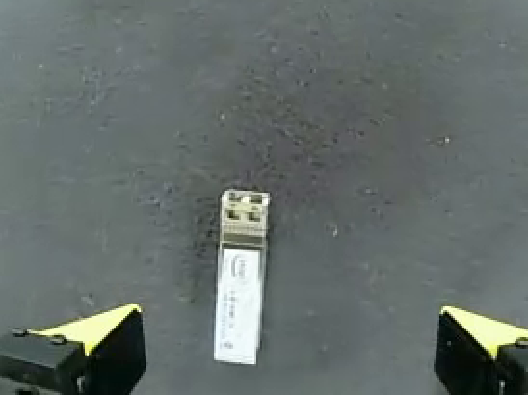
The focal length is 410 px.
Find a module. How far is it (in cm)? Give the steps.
Pixel: (241, 299)
Edges: (217, 276), (265, 278)
Span in pixels = sqrt((265 - 217)^2 + (278 - 276)^2) = 48 px
Physical span ≈ 1.5 cm
Depth = focal length * physical span / span in pixels = 410 * 1.5 / 48 = 12.8 cm
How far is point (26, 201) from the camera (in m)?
0.128
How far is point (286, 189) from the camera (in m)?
0.127
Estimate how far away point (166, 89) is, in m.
0.129
